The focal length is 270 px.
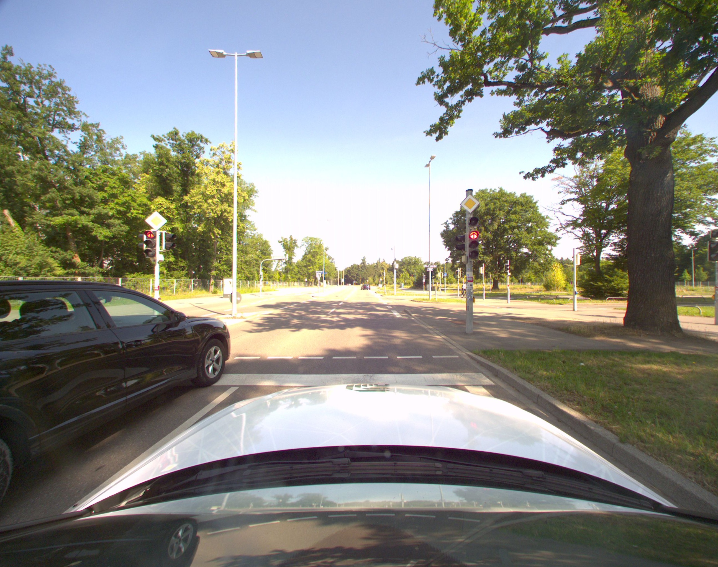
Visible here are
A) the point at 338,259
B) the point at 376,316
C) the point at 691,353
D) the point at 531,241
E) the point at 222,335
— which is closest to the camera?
the point at 222,335

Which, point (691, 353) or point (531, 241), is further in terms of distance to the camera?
point (531, 241)

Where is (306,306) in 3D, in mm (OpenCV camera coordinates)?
(-3890, 1670, 18224)

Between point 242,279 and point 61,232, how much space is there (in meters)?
29.9

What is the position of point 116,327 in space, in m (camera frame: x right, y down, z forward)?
(-2.40, 0.44, 2.61)

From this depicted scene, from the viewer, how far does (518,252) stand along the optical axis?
46.0 m

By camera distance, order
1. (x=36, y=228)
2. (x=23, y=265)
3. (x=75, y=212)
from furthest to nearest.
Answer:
(x=36, y=228) > (x=75, y=212) > (x=23, y=265)

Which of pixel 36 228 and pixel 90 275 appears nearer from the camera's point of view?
pixel 90 275

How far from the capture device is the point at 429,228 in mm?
23549

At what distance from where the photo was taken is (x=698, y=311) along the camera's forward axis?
1285 centimetres

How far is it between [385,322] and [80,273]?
2842cm

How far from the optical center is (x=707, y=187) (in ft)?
59.6

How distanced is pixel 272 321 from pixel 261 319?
81 centimetres

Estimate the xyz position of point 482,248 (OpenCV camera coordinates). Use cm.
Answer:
(2115, -587, 4791)

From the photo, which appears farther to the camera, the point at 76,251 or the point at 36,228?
the point at 36,228

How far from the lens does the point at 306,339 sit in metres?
7.39

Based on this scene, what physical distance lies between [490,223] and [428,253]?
2944cm

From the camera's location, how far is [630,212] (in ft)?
24.5

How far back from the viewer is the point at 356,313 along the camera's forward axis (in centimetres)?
1352

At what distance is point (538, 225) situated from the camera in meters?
45.8

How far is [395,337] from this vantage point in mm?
7501

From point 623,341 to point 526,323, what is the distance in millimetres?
2986

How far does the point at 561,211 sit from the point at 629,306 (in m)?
24.9
